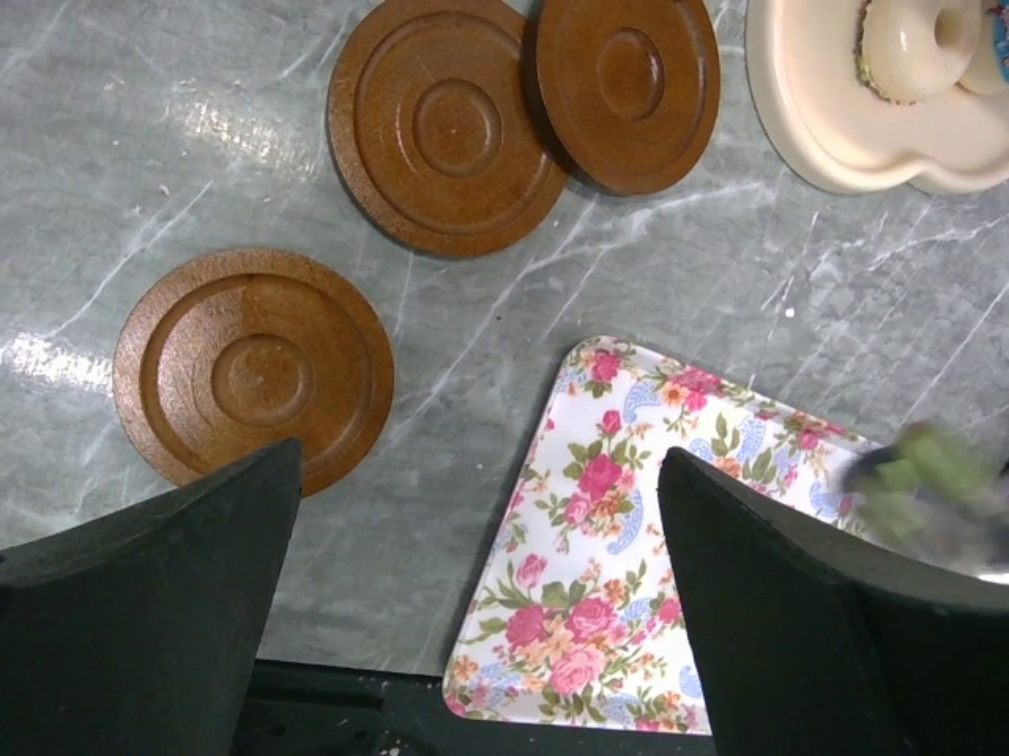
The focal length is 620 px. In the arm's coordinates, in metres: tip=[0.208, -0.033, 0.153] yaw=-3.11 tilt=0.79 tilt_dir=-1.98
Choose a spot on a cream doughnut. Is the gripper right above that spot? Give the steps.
Cream doughnut: at (916, 43)
Going straight down, the gripper lands at: (370, 368)
Error right in the image ≈ 0.283 m
Error up in the image ≈ 0.163 m
Image right, in the arm's axes = (cos(yaw), sin(yaw)) = (cos(-3.11), sin(-3.11)) = (-1.000, -0.032)
Image up, in the arm's axes = (-sin(yaw), cos(yaw)) = (0.032, -1.000)
Move = error right × image right + error up × image up = 0.283 × (-1.000, -0.032) + 0.163 × (0.032, -1.000) = (-0.278, -0.172) m
Target = tip + move = (0.208, -0.033) + (-0.278, -0.172) = (-0.070, -0.205) m
Distance to move = √((-0.278)² + (-0.172)²) = 0.327 m
Lined up (within 0.02 m)? 0.327 ≥ 0.02, so no
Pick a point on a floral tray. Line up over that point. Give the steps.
Floral tray: at (573, 638)
Going straight down, the gripper lands at: (370, 368)
Error right in the image ≈ 0.113 m
Error up in the image ≈ -0.165 m
Image right, in the arm's axes = (cos(yaw), sin(yaw)) = (cos(-3.11), sin(-3.11)) = (-1.000, -0.032)
Image up, in the arm's axes = (-sin(yaw), cos(yaw)) = (0.032, -1.000)
Move = error right × image right + error up × image up = 0.113 × (-1.000, -0.032) + (-0.165) × (0.032, -1.000) = (-0.118, 0.161) m
Target = tip + move = (0.208, -0.033) + (-0.118, 0.161) = (0.090, 0.128) m
Distance to move = √((-0.118)² + 0.161²) = 0.200 m
Lined up to begin with (within 0.02 m)? 0.200 ≥ 0.02, so no
